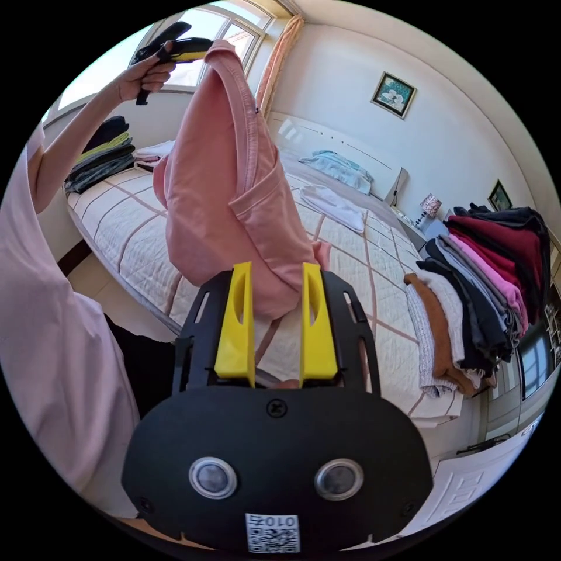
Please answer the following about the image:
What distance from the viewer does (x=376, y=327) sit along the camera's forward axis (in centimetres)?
33.5

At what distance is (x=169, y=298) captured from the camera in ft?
0.951

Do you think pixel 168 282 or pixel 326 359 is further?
pixel 168 282

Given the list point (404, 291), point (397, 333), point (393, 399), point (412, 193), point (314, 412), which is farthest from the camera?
point (412, 193)

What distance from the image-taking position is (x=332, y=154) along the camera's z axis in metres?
1.656

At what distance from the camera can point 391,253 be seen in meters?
0.657

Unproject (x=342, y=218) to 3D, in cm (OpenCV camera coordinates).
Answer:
(26.9, -29.4, 65.0)

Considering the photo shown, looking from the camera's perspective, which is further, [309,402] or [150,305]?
[150,305]

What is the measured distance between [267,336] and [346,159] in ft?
8.128

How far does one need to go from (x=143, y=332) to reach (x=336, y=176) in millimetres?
2263

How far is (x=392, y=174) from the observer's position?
1652 mm

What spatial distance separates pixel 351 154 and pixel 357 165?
0.667 feet

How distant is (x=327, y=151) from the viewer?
5.688ft

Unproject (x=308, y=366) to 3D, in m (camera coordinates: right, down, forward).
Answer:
(0.011, 0.033, 0.063)

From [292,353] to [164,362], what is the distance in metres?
0.262

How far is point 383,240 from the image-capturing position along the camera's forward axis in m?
0.726

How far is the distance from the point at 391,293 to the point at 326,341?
50.2 centimetres

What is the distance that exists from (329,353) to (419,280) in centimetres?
58.0

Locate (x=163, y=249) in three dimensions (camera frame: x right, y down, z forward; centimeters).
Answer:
(-25.7, -8.0, 30.1)

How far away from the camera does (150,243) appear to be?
301mm

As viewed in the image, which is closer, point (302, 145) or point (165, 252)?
point (165, 252)

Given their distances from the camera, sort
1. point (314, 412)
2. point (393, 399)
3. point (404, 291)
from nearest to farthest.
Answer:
point (314, 412), point (393, 399), point (404, 291)

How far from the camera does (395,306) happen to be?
0.411 meters
